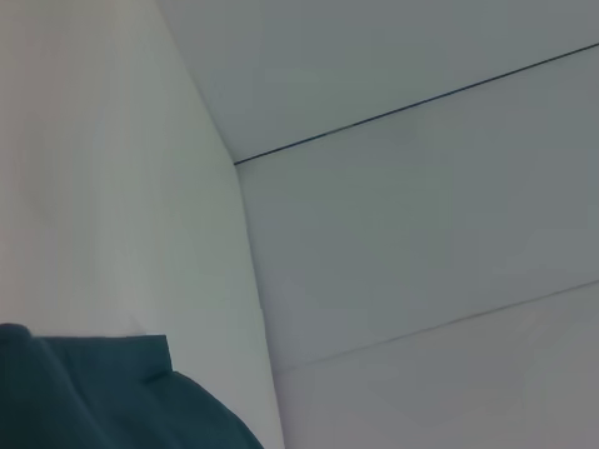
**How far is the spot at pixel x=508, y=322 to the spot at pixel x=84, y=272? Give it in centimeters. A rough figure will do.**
around 64cm

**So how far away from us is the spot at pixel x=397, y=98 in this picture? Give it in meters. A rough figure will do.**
around 1.18m

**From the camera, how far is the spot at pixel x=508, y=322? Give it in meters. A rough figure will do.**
around 0.96m

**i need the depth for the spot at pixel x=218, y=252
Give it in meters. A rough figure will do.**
around 0.88m

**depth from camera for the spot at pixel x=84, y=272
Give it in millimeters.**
around 459mm

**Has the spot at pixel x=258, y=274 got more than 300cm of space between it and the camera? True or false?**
false

